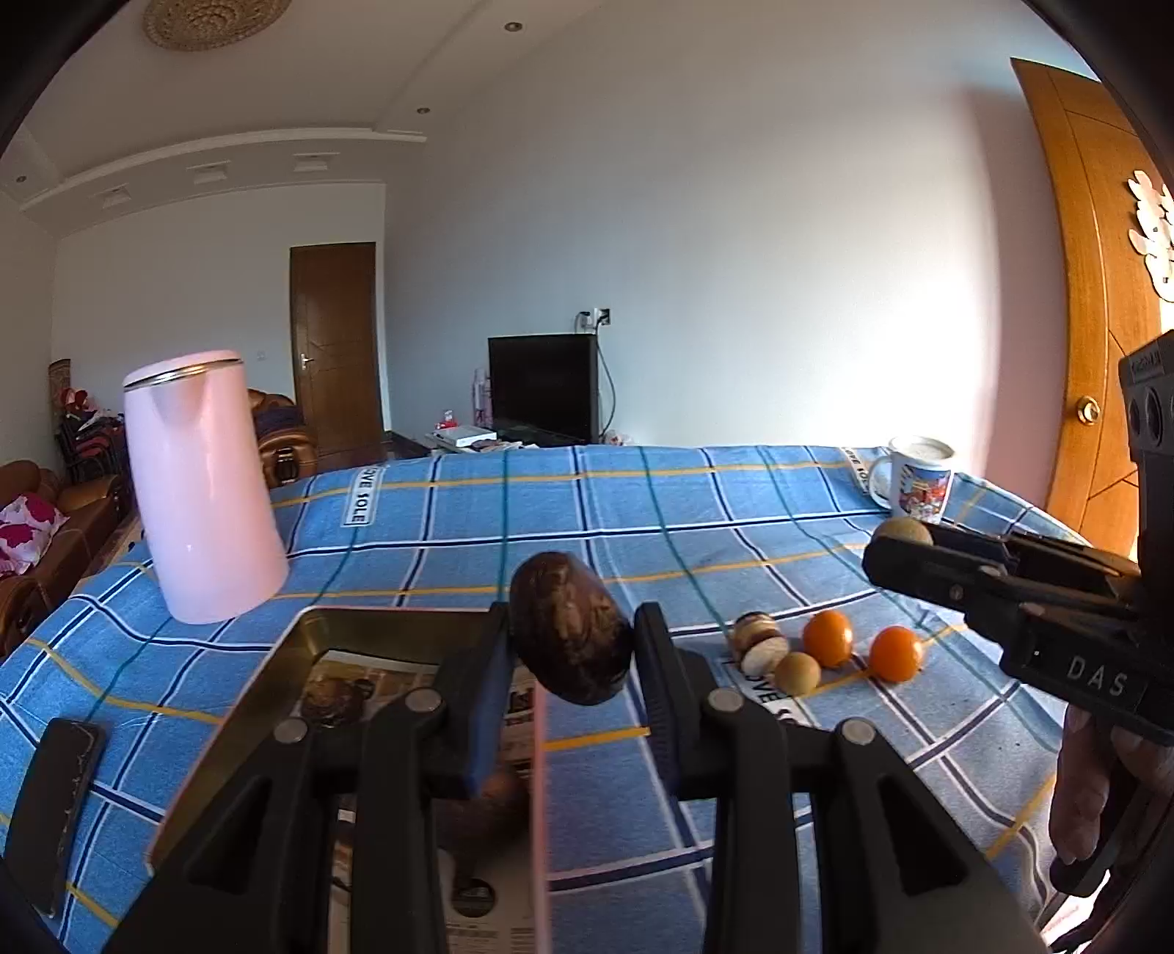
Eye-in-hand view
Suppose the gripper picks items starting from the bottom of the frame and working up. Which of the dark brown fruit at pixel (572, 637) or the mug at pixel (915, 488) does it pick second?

the mug

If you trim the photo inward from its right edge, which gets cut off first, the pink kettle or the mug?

the mug

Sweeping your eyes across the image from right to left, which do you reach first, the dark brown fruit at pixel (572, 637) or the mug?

the mug

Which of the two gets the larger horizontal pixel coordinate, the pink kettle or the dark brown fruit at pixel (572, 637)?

the dark brown fruit

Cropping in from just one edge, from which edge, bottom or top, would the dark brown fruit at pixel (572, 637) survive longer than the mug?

top

